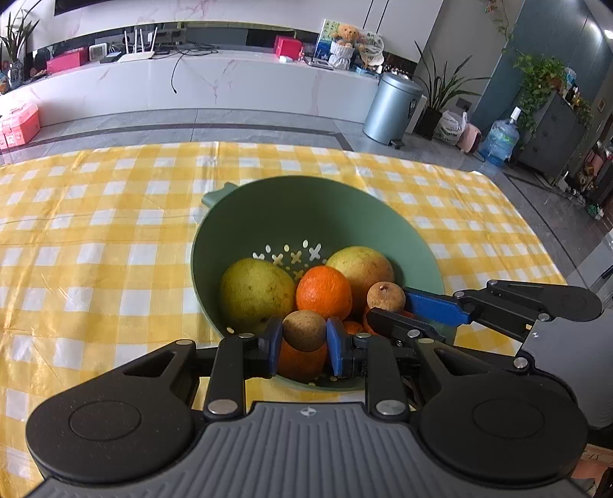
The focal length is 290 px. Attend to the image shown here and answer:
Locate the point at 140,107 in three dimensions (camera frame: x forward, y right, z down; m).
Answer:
(1.198, -0.899, -0.800)

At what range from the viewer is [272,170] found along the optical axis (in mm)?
392

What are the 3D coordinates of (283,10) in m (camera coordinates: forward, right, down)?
(1.179, -0.135, -1.399)

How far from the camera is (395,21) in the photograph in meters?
1.301

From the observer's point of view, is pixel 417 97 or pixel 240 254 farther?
pixel 417 97

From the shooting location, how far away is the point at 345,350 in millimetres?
103

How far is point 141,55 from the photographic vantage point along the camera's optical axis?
1032 millimetres

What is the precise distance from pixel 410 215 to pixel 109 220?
407 millimetres

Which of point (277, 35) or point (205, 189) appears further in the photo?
point (277, 35)

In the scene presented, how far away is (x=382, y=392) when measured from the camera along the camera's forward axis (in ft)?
0.217

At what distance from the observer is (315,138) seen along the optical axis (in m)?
1.360

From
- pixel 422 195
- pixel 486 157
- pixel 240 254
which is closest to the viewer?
pixel 240 254

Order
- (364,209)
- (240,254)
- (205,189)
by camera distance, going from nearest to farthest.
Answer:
(240,254) → (364,209) → (205,189)

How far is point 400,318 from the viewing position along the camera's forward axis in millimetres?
163

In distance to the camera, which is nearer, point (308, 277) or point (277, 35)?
point (308, 277)

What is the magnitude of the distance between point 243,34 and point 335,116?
776mm

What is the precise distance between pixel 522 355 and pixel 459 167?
1.910m

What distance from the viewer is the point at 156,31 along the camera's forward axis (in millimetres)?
1052

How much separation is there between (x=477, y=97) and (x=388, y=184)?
2301mm

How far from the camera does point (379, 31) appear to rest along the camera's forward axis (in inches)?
53.59

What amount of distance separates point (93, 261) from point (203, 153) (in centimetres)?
22.7

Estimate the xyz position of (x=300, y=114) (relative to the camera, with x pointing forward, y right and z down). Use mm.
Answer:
(1513, -42, -820)

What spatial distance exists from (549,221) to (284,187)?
2.475 metres
